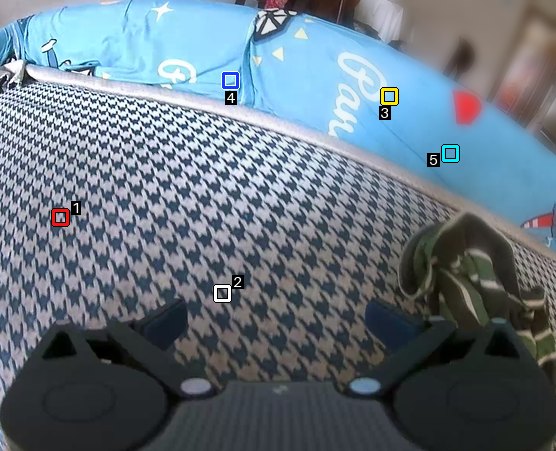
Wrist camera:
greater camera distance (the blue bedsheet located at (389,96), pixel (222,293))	the blue bedsheet located at (389,96)
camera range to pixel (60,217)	24.0 centimeters
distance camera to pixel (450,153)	38.6 centimeters
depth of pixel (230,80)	40.6 centimeters
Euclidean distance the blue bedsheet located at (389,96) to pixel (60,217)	45.6 centimeters
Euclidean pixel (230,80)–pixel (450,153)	36.6 centimeters
